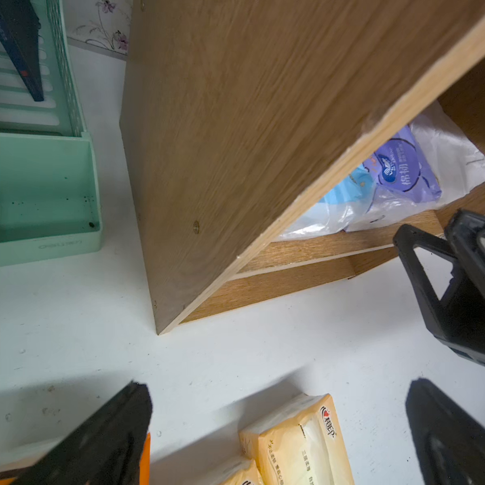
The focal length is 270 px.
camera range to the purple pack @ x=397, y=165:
23.1 cm
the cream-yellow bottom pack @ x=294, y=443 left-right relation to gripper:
Right
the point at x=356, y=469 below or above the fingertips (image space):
Below
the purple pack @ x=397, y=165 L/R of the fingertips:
Right
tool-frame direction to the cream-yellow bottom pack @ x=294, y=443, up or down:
Down
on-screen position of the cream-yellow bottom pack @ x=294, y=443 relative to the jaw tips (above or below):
Below
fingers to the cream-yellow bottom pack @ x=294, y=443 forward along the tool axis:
8.8 cm
